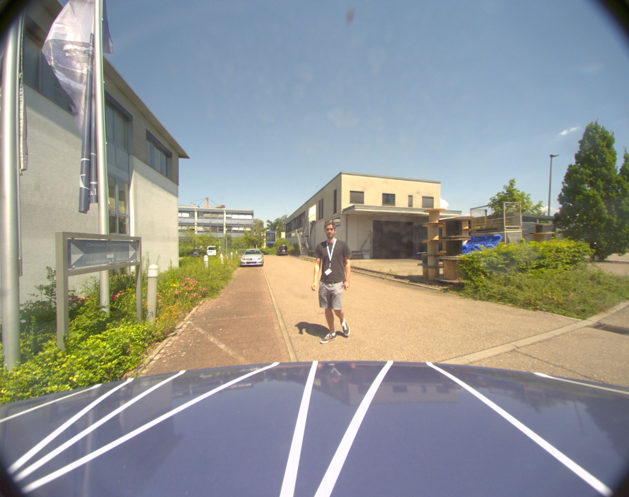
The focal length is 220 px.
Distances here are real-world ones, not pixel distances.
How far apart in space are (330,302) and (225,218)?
171ft

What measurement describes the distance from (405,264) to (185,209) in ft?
158

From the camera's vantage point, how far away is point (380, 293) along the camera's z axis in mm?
7759

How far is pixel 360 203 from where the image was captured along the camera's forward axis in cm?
2355

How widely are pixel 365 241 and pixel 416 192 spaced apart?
840 cm

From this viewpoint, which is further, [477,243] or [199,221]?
[199,221]

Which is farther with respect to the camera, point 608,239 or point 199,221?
point 199,221

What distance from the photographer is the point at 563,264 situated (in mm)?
7057

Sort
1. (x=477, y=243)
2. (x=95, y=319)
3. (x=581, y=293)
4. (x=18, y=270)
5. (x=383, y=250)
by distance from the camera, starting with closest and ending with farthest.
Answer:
(x=95, y=319) → (x=581, y=293) → (x=18, y=270) → (x=477, y=243) → (x=383, y=250)

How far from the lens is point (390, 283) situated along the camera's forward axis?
985cm

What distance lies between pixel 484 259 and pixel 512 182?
23.1 m

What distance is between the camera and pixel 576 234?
14740mm

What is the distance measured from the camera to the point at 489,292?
5.97 metres

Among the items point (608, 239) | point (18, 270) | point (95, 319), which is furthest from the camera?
point (608, 239)

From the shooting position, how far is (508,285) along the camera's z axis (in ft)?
20.2

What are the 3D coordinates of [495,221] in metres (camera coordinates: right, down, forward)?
(6.44, -1.05, 7.90)

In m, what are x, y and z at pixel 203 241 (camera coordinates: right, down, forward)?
(-23.52, -1.97, 46.47)

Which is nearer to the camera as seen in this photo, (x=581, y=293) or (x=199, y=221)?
(x=581, y=293)

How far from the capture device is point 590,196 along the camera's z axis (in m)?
14.1

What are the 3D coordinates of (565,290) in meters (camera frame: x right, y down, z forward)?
(6.12, 0.95, 5.40)

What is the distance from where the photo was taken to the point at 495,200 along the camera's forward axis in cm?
2353

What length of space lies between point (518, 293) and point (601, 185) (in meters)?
16.6

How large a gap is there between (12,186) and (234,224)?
51.7 m
